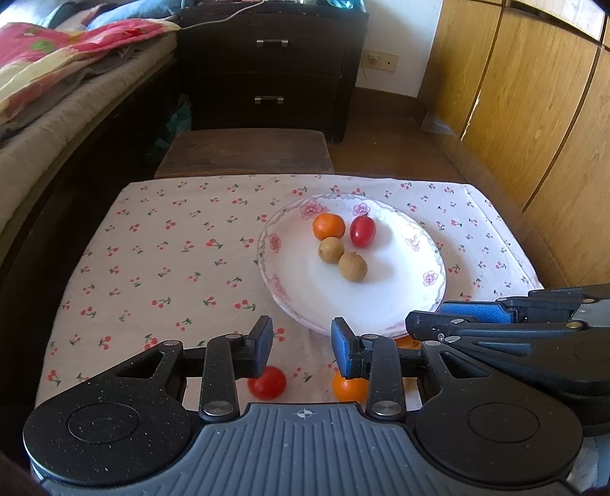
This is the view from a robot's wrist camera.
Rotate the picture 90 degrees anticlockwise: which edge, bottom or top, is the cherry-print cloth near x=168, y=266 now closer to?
bottom
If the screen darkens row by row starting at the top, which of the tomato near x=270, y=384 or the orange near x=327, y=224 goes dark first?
the orange
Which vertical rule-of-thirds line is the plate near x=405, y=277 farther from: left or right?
left
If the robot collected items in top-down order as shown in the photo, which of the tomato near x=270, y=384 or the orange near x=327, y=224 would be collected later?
the tomato
